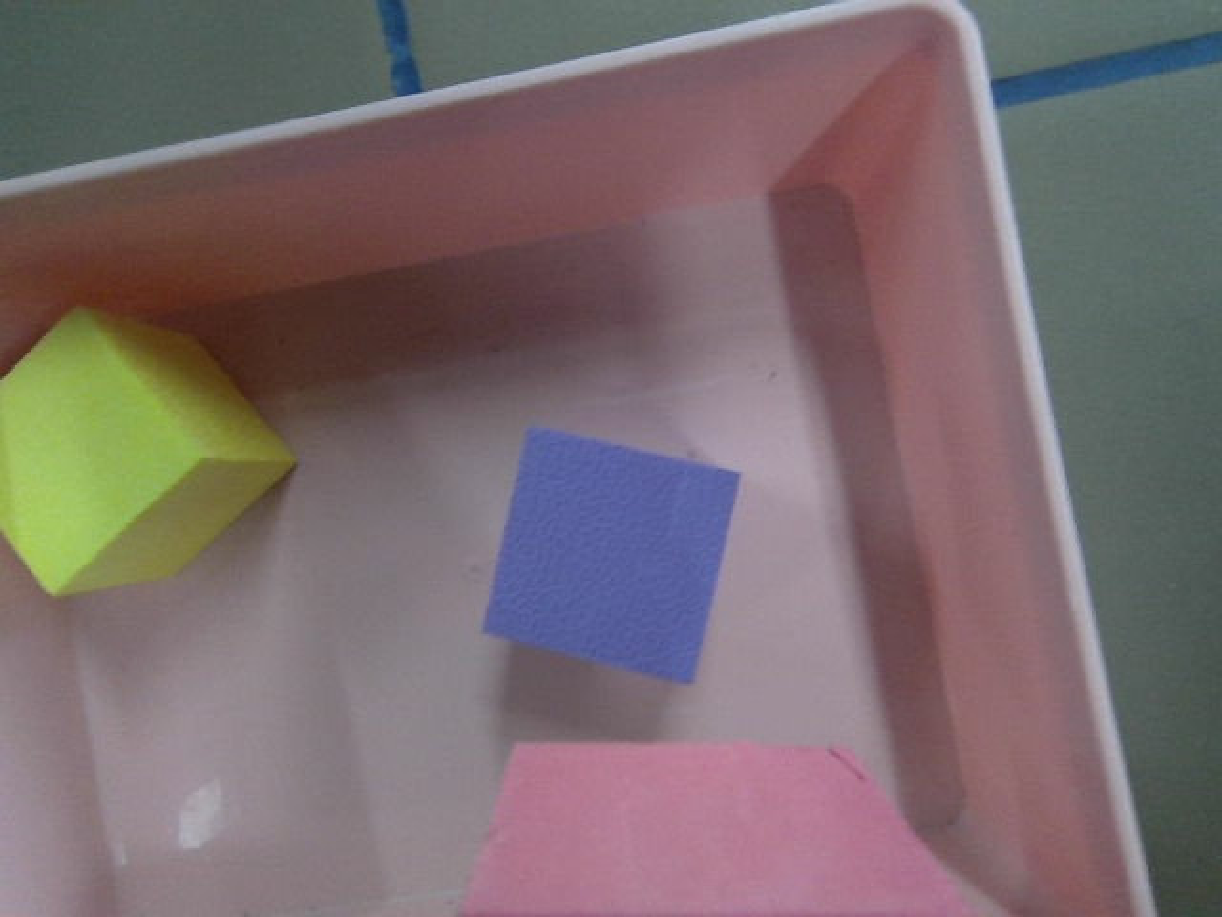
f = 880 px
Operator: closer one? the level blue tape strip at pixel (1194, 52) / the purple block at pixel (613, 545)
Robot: Between the level blue tape strip at pixel (1194, 52) and the purple block at pixel (613, 545), the one more in the foreground is the purple block.
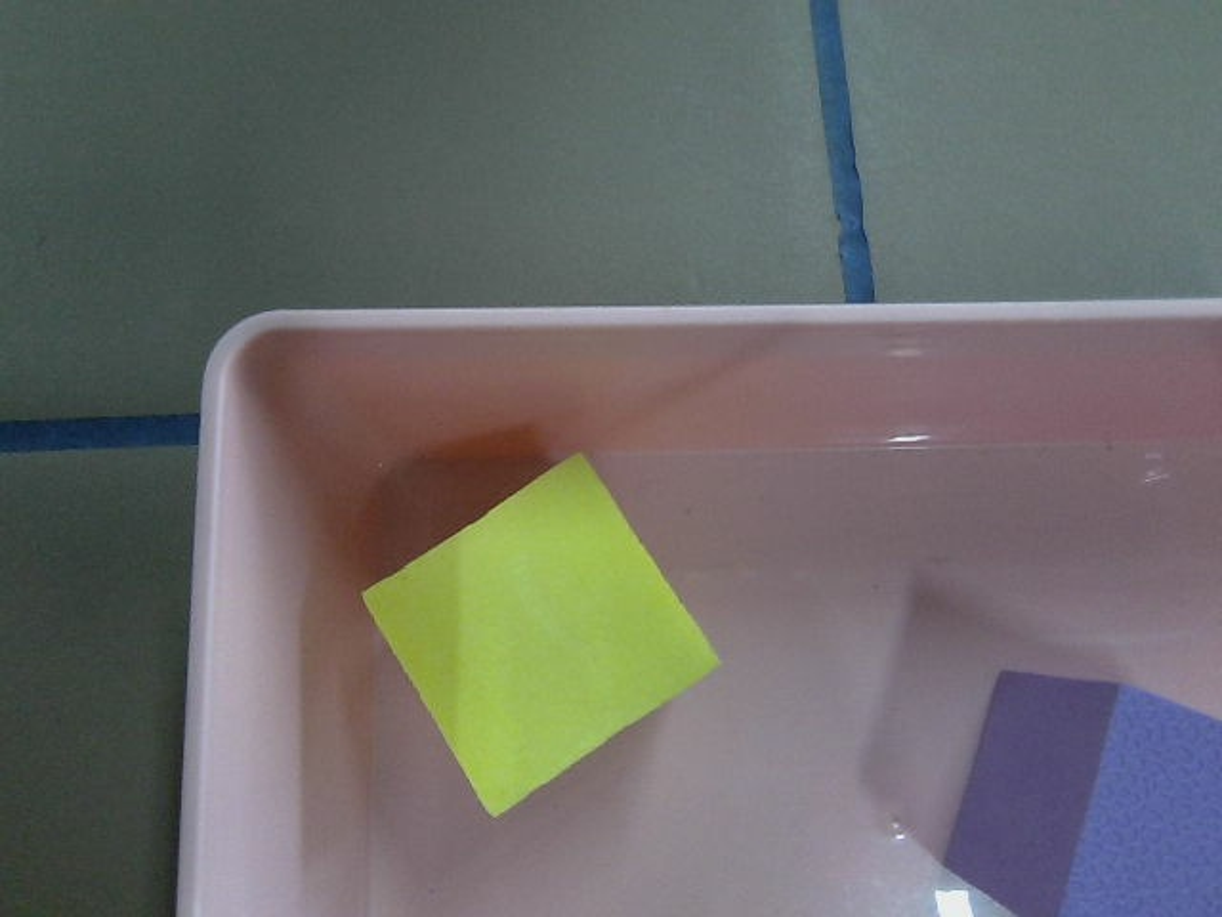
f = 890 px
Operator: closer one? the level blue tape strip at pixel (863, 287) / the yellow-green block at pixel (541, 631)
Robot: Between the level blue tape strip at pixel (863, 287) and the yellow-green block at pixel (541, 631), the one more in the foreground is the yellow-green block.
